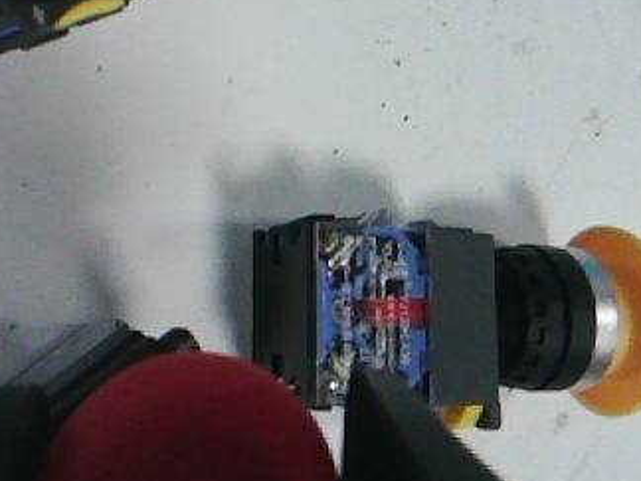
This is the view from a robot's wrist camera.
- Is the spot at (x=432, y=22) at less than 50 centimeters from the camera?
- yes
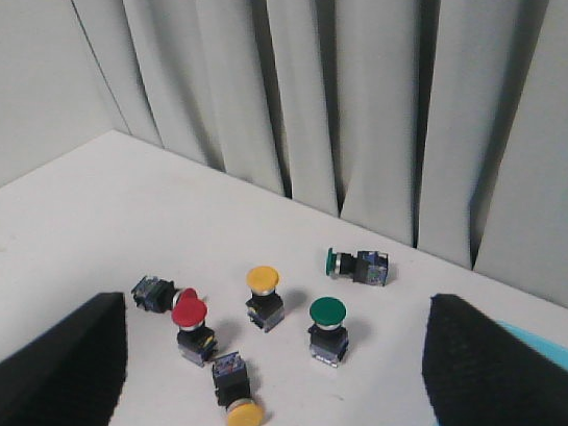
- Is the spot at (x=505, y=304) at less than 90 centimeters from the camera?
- yes
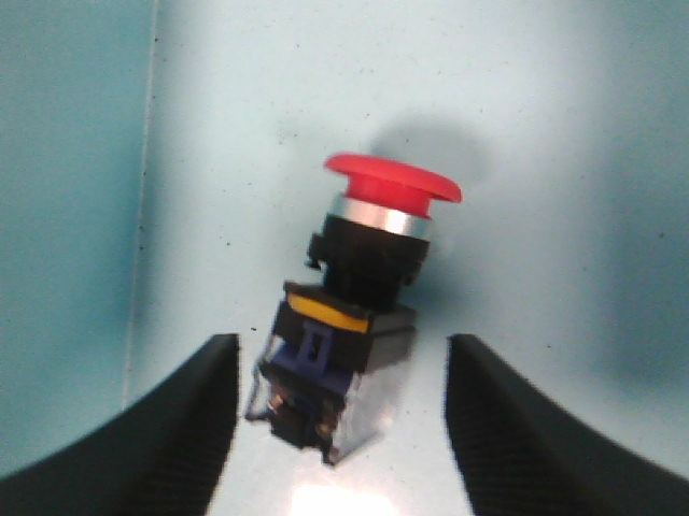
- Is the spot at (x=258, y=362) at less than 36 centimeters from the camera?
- yes
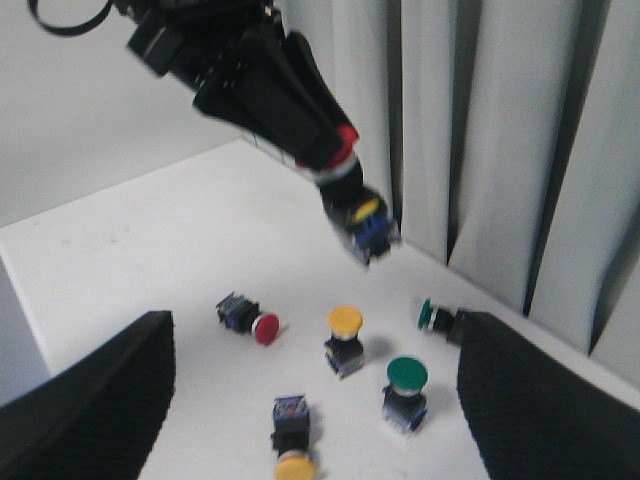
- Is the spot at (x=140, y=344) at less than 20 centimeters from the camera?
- yes
